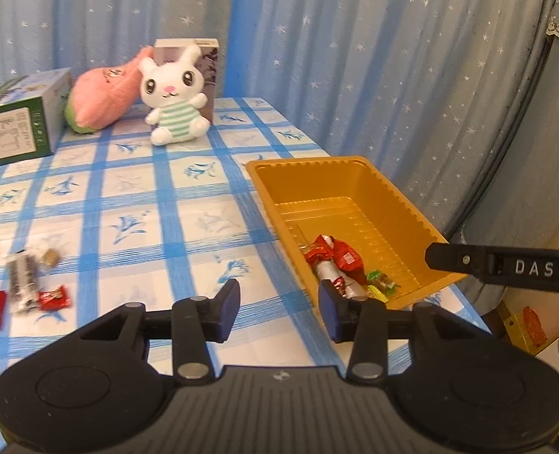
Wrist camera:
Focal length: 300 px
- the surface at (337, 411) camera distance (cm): 5
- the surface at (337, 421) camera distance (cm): 5
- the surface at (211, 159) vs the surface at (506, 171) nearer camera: surface at (211, 159)
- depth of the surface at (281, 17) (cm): 68
